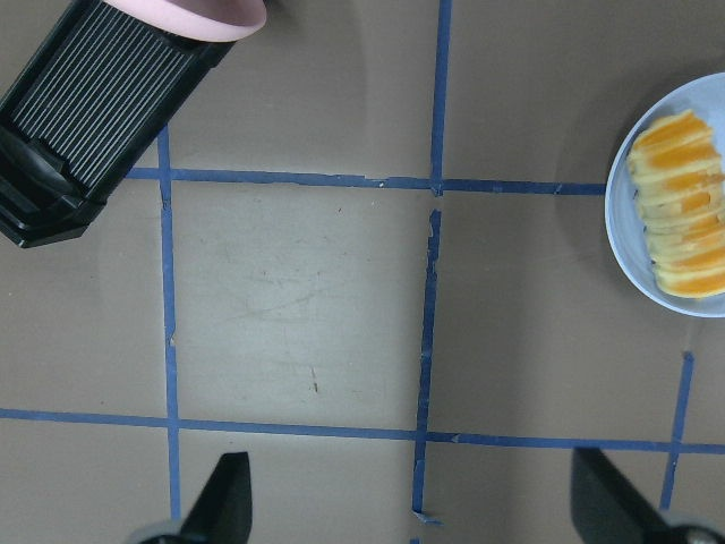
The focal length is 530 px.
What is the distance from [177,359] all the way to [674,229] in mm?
448

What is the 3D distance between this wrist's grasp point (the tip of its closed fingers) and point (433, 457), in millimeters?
372

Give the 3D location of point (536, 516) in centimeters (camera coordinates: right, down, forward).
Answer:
(16.8, 23.9, 51.7)

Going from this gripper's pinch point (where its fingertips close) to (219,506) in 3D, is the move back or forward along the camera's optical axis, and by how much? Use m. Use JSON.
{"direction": "back", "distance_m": 0.043}

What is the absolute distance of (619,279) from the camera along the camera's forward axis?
47.0cm

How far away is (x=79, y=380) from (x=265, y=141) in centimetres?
29.3

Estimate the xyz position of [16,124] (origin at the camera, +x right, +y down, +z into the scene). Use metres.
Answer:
(-0.297, -0.128, 0.445)

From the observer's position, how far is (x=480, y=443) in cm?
50.4

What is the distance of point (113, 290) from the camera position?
0.487 meters

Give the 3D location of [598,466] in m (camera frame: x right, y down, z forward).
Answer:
(0.058, 0.048, 0.131)

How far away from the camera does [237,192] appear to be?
0.465m

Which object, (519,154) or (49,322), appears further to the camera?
(49,322)

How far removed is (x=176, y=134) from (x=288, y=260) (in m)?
0.145

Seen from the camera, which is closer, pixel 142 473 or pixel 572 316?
pixel 572 316

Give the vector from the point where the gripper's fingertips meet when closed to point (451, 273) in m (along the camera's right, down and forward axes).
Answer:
(0.065, -0.058, 0.313)

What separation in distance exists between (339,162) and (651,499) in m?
0.440

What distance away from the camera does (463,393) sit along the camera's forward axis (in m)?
0.495

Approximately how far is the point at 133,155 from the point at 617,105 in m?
0.414

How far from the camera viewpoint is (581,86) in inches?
17.25

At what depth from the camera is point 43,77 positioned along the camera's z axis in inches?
17.17

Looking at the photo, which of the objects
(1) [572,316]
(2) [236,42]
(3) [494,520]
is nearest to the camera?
(2) [236,42]

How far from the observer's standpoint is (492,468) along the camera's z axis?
0.509 metres

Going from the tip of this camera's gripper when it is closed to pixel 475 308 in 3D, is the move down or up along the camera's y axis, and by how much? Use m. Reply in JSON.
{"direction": "up", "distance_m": 0.026}

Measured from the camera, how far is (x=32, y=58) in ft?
1.412

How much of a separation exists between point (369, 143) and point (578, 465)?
14.05 inches

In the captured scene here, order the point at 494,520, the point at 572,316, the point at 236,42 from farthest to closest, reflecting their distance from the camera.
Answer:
the point at 494,520 > the point at 572,316 > the point at 236,42

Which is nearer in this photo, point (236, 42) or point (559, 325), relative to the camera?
point (236, 42)
